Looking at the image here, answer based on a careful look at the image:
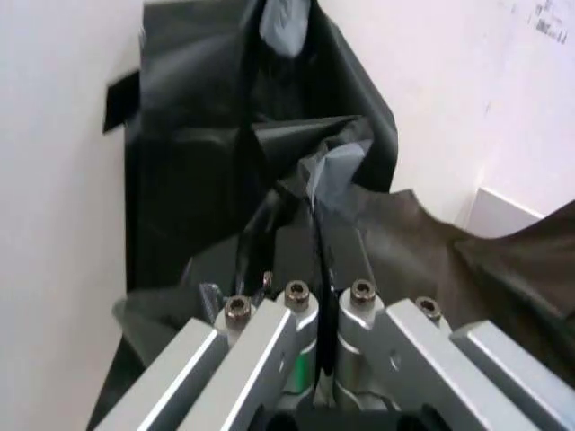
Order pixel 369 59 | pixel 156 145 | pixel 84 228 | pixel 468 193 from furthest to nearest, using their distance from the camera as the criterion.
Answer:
pixel 468 193
pixel 369 59
pixel 84 228
pixel 156 145

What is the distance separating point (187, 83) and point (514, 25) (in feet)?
1.899

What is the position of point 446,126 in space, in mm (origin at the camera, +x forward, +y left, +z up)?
(518, -285, 124)

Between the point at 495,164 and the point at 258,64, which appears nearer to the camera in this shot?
the point at 258,64

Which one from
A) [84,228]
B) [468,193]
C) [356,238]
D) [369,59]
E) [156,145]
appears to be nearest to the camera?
[356,238]

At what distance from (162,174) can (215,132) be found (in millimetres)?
56

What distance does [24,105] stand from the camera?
26.1 centimetres

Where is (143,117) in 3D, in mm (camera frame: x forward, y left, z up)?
(241, 120, 64)

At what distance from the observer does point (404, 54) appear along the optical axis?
430 mm

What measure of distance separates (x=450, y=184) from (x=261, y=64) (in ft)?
1.488

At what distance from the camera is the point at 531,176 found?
2.291ft

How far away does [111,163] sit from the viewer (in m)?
0.306

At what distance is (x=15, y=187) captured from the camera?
0.276 metres

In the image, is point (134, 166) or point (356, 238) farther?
point (134, 166)

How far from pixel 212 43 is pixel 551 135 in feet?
2.630

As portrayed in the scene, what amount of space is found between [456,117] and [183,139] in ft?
1.584

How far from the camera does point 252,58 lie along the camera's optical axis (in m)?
0.281

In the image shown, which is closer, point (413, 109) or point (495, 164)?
point (413, 109)

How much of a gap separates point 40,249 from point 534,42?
2.663 ft

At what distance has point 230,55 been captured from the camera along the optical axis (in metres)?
0.266

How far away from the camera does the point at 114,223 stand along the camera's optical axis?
325mm

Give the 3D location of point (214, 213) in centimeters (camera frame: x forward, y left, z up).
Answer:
(29.8, 7.5, 0.4)

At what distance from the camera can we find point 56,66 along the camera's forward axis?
262mm
